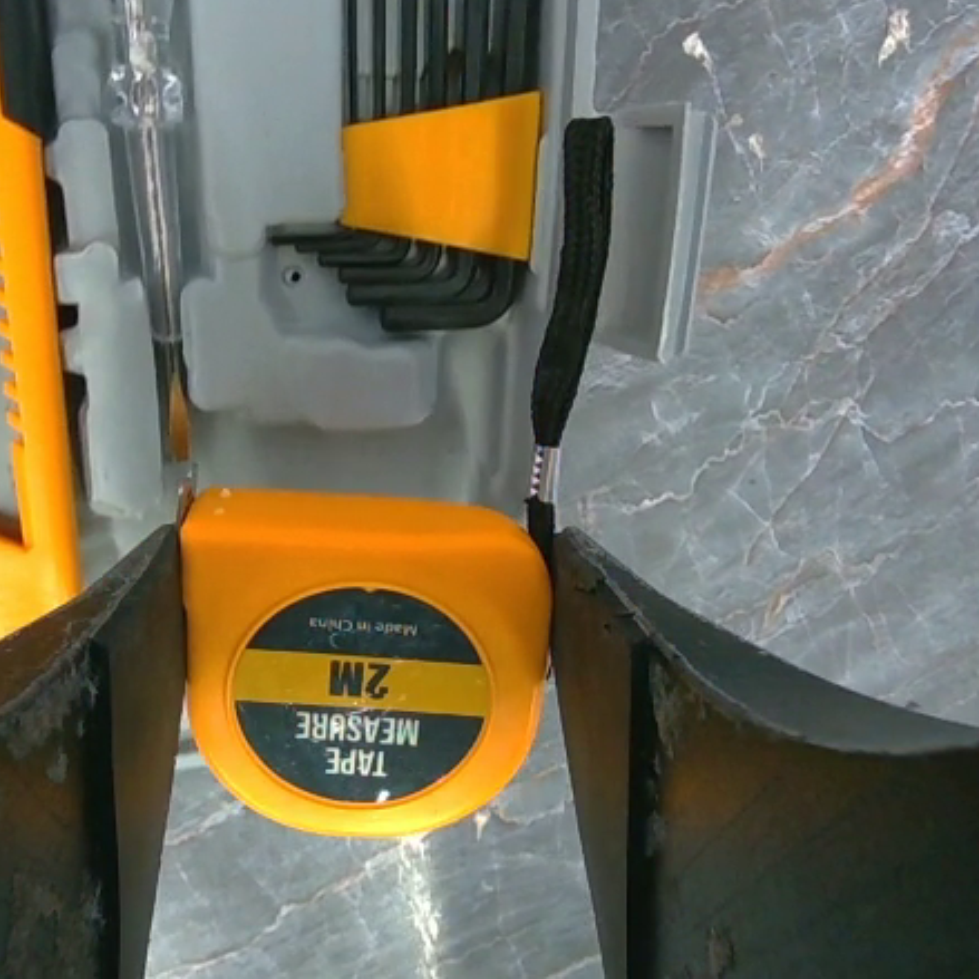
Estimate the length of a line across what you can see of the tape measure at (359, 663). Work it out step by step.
Real span ~ 5.7 cm
Opposite edges: (349, 835), (370, 499)
Span in pixels = sqrt((370 - 349)**2 + (835 - 499)**2) = 337 px
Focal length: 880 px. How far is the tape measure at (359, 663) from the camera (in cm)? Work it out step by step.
Distance from the camera = focal length * real span / span in pixels = 880 * 5.7 / 337 = 14.9 cm
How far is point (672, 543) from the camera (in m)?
0.212
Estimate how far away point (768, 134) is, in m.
0.185
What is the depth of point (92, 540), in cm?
16.3
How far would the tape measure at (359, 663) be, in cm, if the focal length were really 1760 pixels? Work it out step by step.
Distance from the camera = focal length * real span / span in pixels = 1760 * 5.7 / 337 = 29.8 cm
